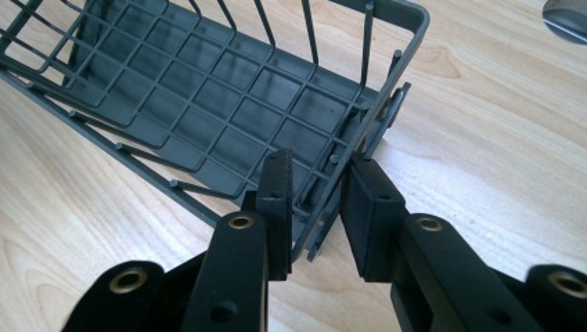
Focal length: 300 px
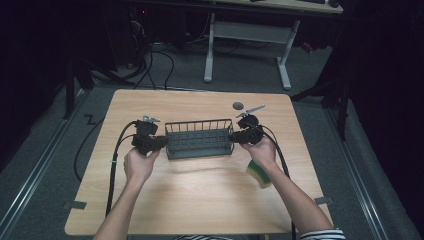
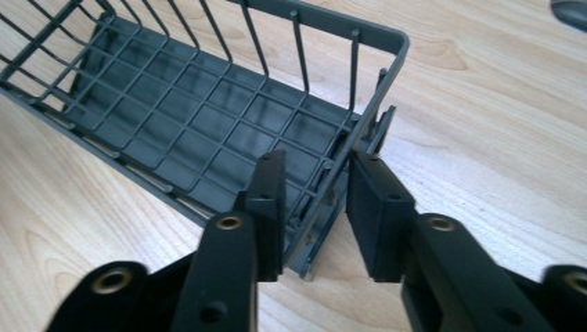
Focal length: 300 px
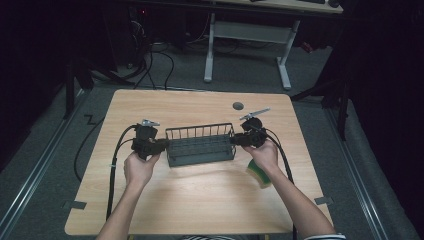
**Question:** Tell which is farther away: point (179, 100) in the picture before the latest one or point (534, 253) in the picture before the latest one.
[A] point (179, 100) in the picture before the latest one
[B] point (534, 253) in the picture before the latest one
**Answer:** A

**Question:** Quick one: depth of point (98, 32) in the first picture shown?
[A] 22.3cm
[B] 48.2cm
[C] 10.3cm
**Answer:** A

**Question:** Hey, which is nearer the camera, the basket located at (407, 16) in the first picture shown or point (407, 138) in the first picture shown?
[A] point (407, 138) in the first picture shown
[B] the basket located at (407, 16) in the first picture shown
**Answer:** B

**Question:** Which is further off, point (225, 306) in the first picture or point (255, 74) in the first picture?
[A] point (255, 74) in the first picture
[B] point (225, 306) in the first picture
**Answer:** A

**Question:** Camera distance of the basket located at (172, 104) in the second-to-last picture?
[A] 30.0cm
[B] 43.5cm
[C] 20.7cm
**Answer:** C

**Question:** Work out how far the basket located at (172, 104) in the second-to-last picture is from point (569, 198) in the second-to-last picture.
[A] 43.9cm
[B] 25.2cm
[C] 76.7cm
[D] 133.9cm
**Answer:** B

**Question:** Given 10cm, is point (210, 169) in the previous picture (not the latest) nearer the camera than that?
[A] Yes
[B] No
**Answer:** B

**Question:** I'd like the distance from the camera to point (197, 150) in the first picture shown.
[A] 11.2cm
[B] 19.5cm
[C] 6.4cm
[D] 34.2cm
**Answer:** B

